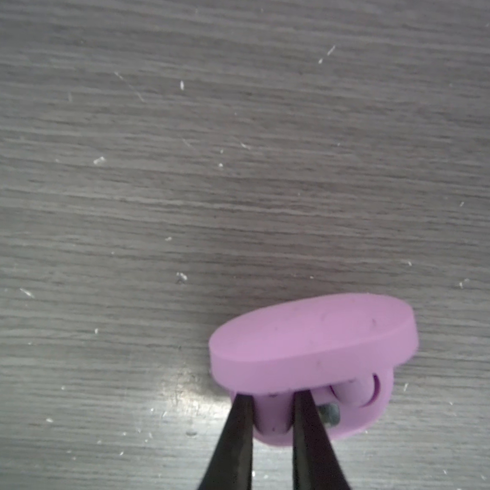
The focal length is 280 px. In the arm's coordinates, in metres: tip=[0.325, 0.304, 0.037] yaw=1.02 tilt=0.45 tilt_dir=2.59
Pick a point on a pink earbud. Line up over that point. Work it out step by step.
Pink earbud: at (272, 418)
Going straight down, the gripper lands at: (278, 400)
Gap right in the picture ~ -0.002 m
Gap up in the picture ~ 0.002 m
Picture right, in the arm's axes = (cos(yaw), sin(yaw)) = (cos(1.02), sin(1.02)) = (0.523, 0.852)
Picture up, in the arm's axes = (-sin(yaw), cos(yaw)) = (-0.852, 0.523)
Move = gap right * picture right + gap up * picture up = -0.002 * (0.523, 0.852) + 0.002 * (-0.852, 0.523) = (-0.003, -0.001) m
New position = tip + move = (0.325, 0.304) + (-0.003, -0.001) = (0.322, 0.303) m
Length of the move = sqrt((-0.003)**2 + (-0.001)**2) = 0.003 m
Lined up before moving (within 0.02 m)? 0.003 < 0.02, so yes
